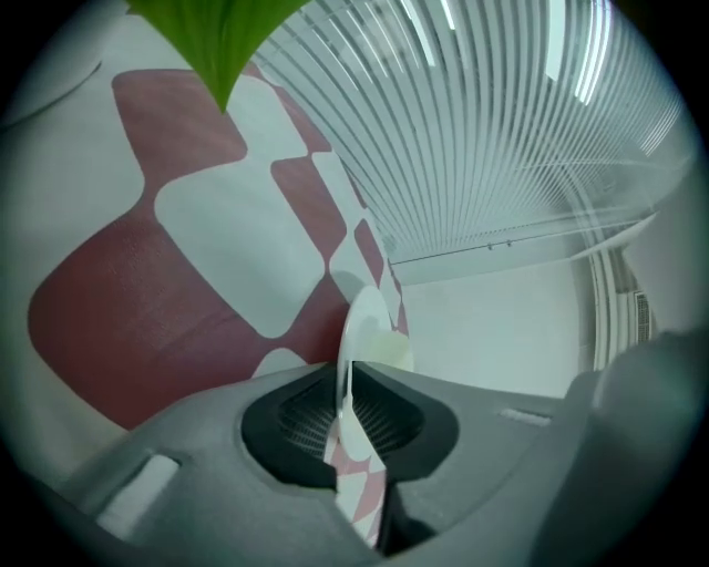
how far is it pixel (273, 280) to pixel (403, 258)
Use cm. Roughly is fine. 83 centimetres
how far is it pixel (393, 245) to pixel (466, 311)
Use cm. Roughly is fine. 148 centimetres
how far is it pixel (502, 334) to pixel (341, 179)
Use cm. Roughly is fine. 212 centimetres
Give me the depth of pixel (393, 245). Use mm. 687 millimetres
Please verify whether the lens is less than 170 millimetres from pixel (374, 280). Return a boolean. false
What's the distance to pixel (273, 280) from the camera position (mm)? 86 millimetres
